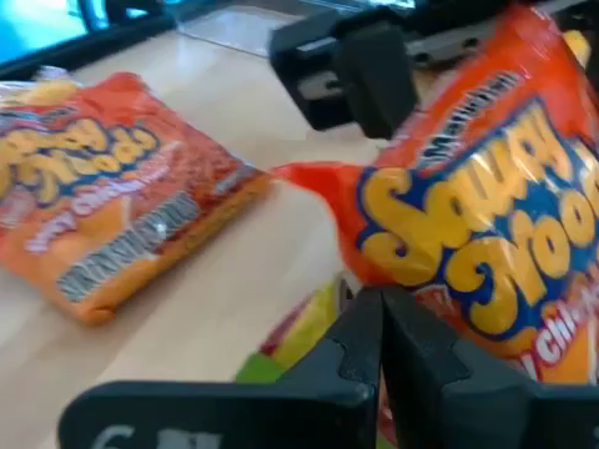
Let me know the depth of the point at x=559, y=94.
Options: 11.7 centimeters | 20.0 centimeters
11.7 centimeters
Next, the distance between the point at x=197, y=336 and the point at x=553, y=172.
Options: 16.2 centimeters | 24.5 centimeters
16.2 centimeters
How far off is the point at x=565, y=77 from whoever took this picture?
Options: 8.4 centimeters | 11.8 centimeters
11.8 centimeters
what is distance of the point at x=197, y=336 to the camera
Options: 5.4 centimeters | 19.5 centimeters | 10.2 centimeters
19.5 centimeters
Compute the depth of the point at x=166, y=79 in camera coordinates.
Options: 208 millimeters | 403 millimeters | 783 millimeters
403 millimeters
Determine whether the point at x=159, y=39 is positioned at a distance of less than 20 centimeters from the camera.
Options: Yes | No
No
